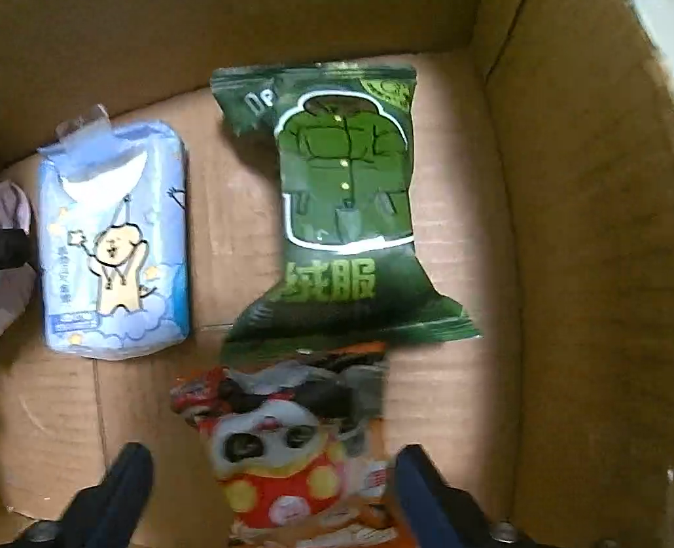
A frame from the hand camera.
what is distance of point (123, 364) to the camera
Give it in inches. 6.4
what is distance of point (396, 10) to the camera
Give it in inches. 5.0
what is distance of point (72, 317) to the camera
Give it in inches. 5.3
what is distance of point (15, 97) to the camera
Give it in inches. 5.0
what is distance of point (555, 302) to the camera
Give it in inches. 4.7
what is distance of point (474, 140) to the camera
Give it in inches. 5.8
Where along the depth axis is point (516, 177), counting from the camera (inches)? 5.5
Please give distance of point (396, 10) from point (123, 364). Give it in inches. 7.5
